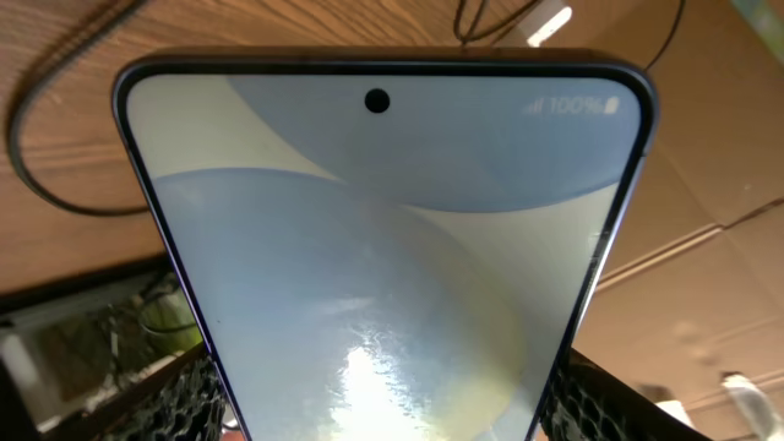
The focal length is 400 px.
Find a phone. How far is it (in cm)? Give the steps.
Pixel: (387, 188)
Endpoints: (165, 245), (609, 245)
Size in pixels = 609 - 165 = 444 px
True size ≈ 7.5 cm
Depth = focal length · true size / size in pixels = 400 · 7.5 / 444 = 6.8 cm
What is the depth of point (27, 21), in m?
0.157
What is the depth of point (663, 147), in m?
0.770
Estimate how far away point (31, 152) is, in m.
0.216
